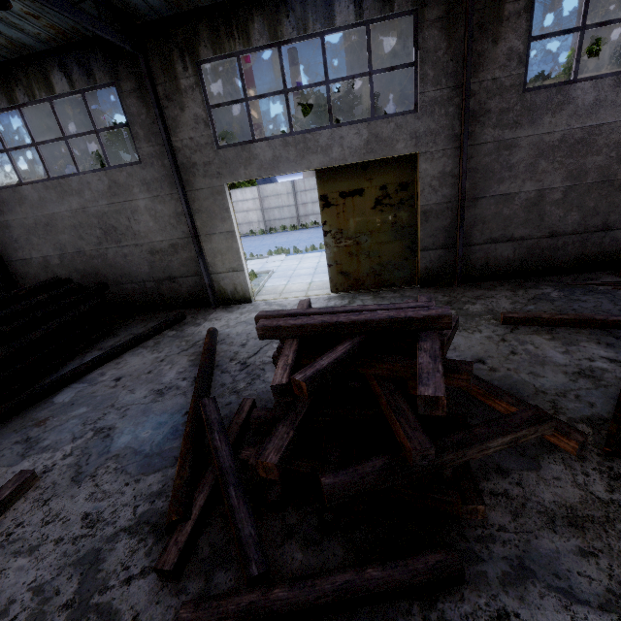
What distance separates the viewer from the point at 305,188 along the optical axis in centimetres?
2506

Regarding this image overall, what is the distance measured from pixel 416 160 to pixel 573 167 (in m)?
3.93

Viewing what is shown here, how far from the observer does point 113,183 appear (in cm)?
972

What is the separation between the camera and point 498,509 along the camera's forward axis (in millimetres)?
3502

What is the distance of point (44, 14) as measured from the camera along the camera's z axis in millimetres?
7180

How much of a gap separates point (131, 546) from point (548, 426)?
5.05 m

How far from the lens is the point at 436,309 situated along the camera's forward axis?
158 inches

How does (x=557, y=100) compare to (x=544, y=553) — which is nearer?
(x=544, y=553)

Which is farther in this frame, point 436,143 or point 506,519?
point 436,143

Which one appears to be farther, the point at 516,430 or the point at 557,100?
the point at 557,100

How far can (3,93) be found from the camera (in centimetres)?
904

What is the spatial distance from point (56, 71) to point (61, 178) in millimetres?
2881

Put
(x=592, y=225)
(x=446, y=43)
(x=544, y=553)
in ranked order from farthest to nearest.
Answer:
(x=592, y=225) → (x=446, y=43) → (x=544, y=553)

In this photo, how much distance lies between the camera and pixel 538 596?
2791mm

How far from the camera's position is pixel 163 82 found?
841cm

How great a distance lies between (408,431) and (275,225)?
2511cm

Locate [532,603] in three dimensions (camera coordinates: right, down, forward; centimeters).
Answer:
(197, 260, 276)

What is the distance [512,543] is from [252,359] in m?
5.52

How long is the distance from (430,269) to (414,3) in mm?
6399

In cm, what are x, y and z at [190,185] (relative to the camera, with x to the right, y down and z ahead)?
(-365, -379, 945)

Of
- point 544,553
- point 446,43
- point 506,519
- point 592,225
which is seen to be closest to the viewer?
point 544,553

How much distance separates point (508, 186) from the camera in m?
8.38

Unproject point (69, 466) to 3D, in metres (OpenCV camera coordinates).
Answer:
(-3.93, 2.54, 5.07)
